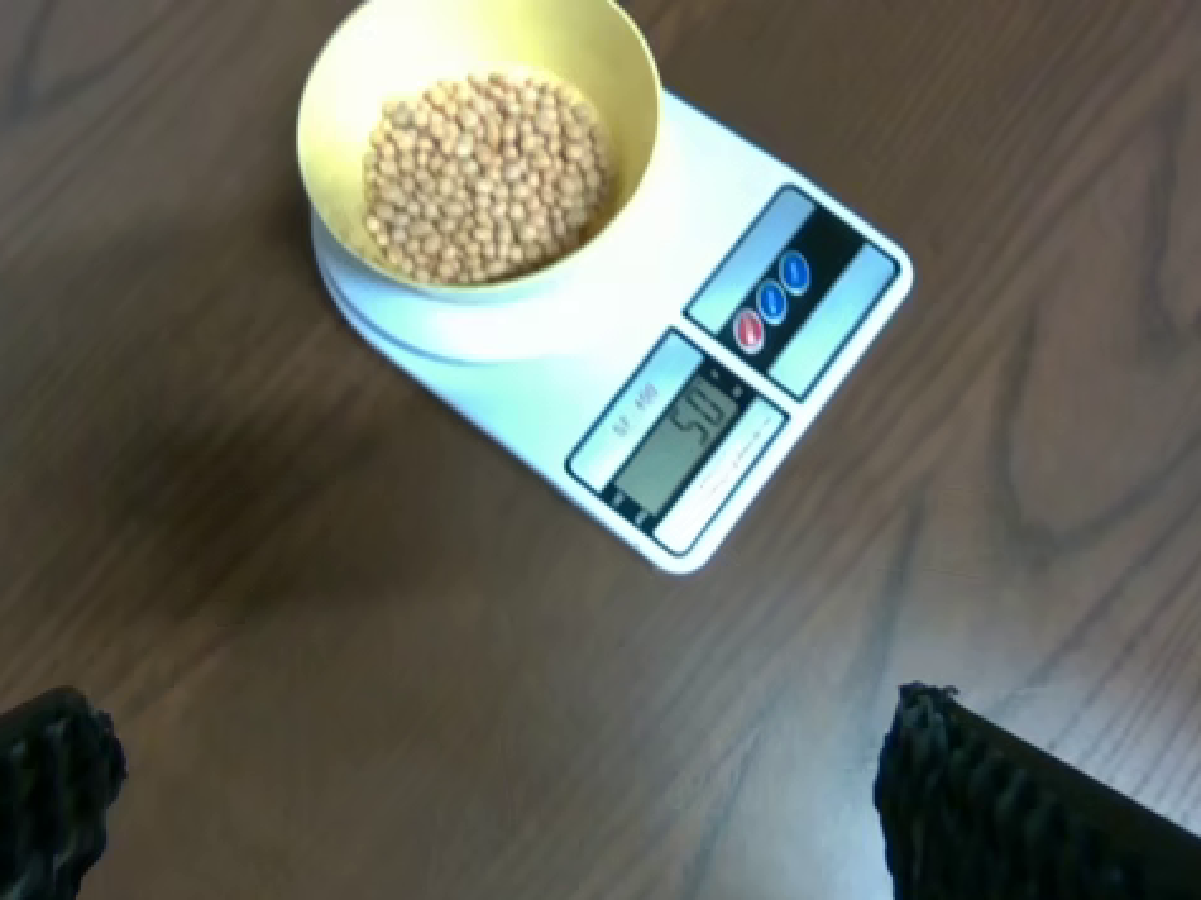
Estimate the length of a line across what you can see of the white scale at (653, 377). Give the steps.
Actual size: about 15.0 cm
Edge pixels: (482, 428), (711, 123)
Size in pixels = sqrt((711 - 482)^2 + (428 - 123)^2) = 381 px
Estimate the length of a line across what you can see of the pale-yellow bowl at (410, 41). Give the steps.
Actual size: about 11.7 cm
Edge pixels: (299, 150), (653, 150)
Size in pixels = 653 - 299 = 354 px
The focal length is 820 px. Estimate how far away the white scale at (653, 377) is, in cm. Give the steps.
Depth = focal length * actual size / size in pixels = 820 * 15.0 / 381 = 32.3 cm
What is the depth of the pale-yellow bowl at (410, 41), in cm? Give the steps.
Depth = focal length * actual size / size in pixels = 820 * 11.7 / 354 = 27.1 cm
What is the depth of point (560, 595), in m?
0.310
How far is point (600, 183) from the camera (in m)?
0.294
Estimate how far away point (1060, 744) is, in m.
0.280
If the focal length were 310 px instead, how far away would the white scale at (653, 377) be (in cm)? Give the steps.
Depth = focal length * actual size / size in pixels = 310 * 15.0 / 381 = 12.2 cm
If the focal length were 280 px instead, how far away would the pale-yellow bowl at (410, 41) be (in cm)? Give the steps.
Depth = focal length * actual size / size in pixels = 280 * 11.7 / 354 = 9.3 cm
